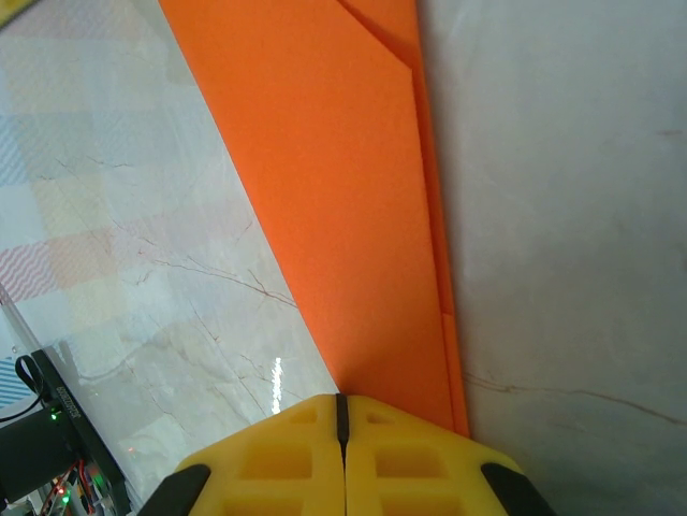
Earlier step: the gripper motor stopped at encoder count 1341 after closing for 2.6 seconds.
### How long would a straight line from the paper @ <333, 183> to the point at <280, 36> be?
~0.026 metres

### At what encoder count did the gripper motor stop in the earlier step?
1341 counts

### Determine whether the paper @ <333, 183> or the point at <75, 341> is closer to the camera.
the paper @ <333, 183>

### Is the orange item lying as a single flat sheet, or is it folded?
It is folded, with layers visible along its right edge.

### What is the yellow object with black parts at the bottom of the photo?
The robot's gripper

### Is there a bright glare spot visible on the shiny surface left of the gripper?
Yes, a small one

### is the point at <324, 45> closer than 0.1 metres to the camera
yes

